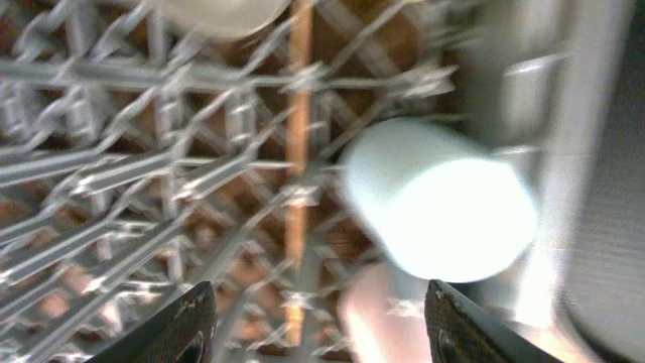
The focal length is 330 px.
Estimate the true distance between the spot at (285, 215) and the spot at (375, 122). I need it in m.
=> 0.093 m
Range to the spot at (465, 272) (m)?
=> 0.139 m
How far away does the spot at (155, 262) sit from the point where this was shot (m)?
=> 0.255 m
Figure out whether the spot at (375, 122) or the spot at (60, 232) is nearer the camera.
=> the spot at (375, 122)
Would the spot at (368, 83) be more than 0.39 m from the camera in this shot? Write 1 for yes and 0 for no.
=> 0
What distance separates the spot at (368, 83) from the spot at (60, 232) (m)?
=> 0.258 m
